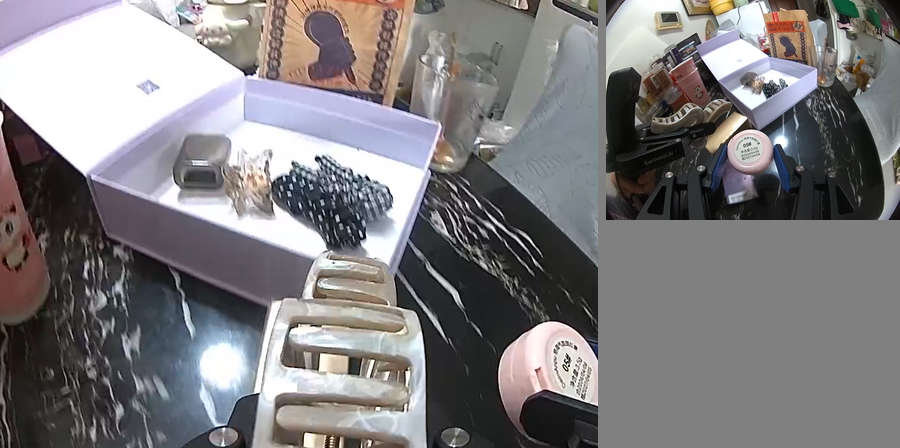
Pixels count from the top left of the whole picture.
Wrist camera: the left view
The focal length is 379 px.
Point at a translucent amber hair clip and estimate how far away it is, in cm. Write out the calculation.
Pixel: (248, 182)
Opposite edges: (247, 152), (250, 212)
Span in pixels = √((250 − 247)² + (212 − 152)²) = 60 px
Real span ≈ 4.9 cm
Distance = focal length × real span / span in pixels = 379 × 4.9 / 60 = 31.0 cm
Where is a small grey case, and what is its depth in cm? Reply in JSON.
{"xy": [202, 161], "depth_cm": 28.8}
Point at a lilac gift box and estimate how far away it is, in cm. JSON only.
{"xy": [189, 221], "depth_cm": 21.6}
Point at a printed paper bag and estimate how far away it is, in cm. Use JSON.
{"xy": [340, 12], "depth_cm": 32.5}
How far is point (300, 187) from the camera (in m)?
0.30
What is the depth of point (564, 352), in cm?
12.6
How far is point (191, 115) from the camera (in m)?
0.32
